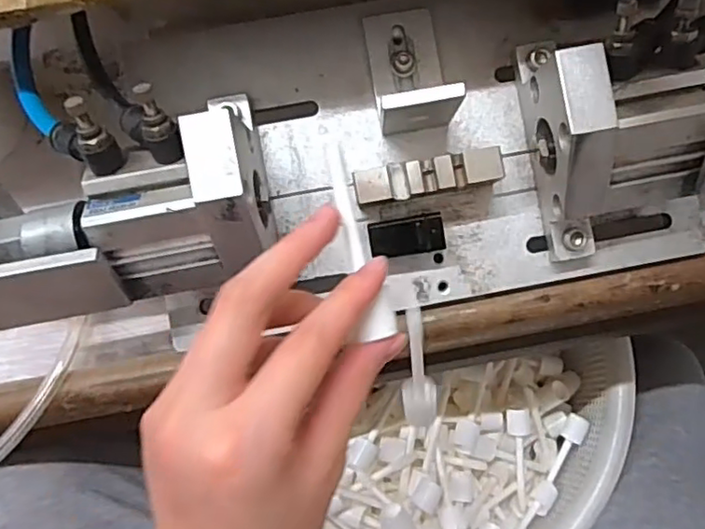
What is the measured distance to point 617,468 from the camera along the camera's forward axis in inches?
18.14

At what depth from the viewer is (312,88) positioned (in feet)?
1.04

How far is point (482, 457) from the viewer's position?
0.48 m

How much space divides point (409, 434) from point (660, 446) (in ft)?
0.64

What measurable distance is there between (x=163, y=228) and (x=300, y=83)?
0.356 feet

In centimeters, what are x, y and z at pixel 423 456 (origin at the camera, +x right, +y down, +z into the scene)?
(5.4, 14.4, 47.0)

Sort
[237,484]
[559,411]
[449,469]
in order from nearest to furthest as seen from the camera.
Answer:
1. [237,484]
2. [449,469]
3. [559,411]

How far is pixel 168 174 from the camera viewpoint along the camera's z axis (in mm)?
265

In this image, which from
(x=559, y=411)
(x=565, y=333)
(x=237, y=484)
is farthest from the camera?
(x=559, y=411)

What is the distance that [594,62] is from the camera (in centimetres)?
24.3

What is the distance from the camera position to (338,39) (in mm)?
316

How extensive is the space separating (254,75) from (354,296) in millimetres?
151

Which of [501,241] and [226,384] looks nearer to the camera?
[226,384]

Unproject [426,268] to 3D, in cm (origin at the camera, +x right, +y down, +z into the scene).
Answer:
(3.9, 0.2, 31.8)

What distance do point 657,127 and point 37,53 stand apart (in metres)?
0.37

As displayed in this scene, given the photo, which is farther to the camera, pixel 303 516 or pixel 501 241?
pixel 501 241

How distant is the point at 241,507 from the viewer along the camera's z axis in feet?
0.64

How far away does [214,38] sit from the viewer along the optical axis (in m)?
0.32

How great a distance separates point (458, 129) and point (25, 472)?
13.14 inches

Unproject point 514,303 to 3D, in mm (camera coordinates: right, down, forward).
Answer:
(85, 20, 319)

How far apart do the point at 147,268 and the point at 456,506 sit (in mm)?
297

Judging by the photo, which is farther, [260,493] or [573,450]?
[573,450]

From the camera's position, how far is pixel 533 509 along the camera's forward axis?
1.589 ft
